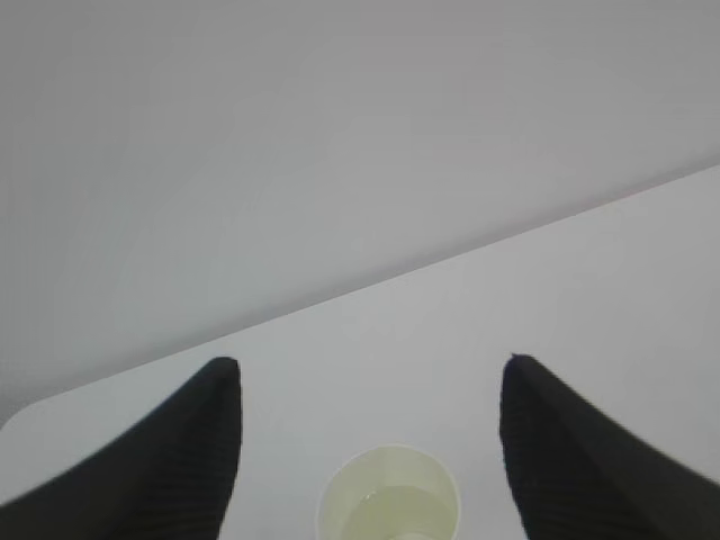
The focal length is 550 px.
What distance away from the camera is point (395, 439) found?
41.3 centimetres

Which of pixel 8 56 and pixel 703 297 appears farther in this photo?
pixel 703 297

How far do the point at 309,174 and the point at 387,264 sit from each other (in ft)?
0.486

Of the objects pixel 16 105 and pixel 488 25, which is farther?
pixel 488 25

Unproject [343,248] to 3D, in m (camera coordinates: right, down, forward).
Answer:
(-0.017, -0.004, 0.577)

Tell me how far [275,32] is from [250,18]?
0.069 ft

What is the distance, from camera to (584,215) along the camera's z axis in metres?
0.612

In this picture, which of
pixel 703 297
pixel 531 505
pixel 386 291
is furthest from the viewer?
pixel 386 291

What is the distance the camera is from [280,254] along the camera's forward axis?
559 millimetres

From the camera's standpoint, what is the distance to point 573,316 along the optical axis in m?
0.481

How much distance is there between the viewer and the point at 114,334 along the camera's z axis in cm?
55.7

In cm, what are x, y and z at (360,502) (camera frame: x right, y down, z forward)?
(0.0, 13.7, 30.5)

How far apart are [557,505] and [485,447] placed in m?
0.319

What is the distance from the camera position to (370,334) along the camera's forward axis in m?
0.521

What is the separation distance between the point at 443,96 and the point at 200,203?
0.241m

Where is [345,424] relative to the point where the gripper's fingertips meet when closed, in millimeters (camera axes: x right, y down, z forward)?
(-14, 104, 315)

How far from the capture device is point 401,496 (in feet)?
1.016

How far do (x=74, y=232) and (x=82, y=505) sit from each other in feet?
1.543

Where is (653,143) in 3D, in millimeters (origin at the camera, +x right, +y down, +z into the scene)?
(323, -120, 616)

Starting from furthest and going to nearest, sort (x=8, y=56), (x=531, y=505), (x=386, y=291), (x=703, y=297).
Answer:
(x=386, y=291) → (x=703, y=297) → (x=8, y=56) → (x=531, y=505)

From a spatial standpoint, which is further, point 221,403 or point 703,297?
point 703,297

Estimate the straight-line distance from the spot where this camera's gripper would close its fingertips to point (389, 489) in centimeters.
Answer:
21.5

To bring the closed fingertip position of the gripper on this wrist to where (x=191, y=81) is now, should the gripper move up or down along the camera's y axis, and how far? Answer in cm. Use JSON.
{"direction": "up", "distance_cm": 16.5}

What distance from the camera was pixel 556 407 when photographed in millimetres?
94

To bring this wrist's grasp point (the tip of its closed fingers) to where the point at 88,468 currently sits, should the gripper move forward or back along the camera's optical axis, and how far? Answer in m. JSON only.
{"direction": "back", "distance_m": 0.043}

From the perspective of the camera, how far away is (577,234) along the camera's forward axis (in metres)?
0.584

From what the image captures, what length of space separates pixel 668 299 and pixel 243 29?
41.1cm
